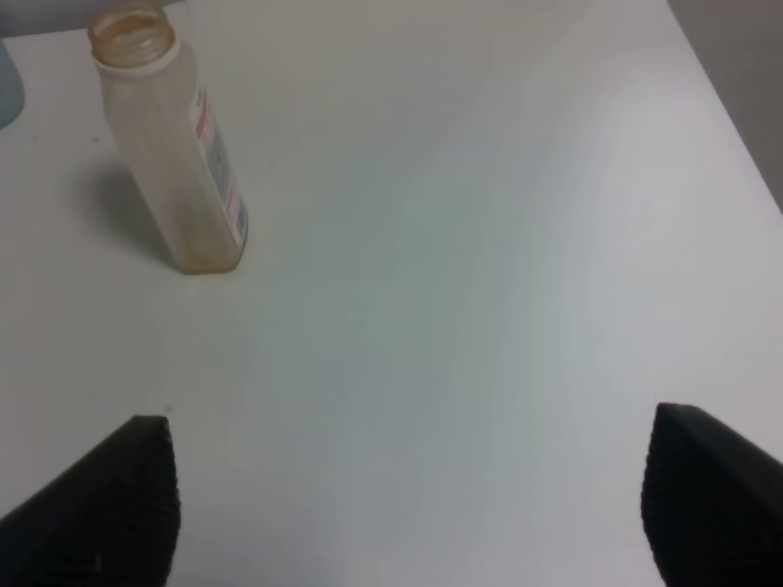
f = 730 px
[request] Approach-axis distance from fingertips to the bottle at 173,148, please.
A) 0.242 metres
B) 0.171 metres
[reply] A) 0.242 metres
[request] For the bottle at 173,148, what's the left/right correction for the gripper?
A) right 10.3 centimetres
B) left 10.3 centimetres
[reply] B) left 10.3 centimetres
